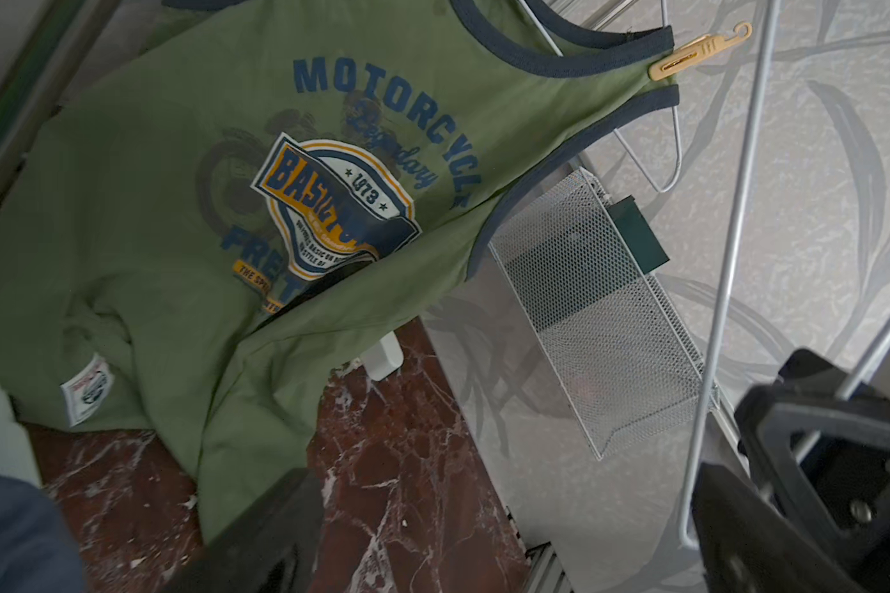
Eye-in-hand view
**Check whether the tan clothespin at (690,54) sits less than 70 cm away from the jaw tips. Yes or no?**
Yes

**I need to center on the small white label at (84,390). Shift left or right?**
Left

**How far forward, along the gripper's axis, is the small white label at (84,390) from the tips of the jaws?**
About 17.7 cm

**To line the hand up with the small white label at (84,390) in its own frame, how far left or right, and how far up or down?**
31.3 cm left / 14.5 cm down

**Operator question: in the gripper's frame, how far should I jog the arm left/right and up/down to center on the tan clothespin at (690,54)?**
15.0 cm right / 6.0 cm up

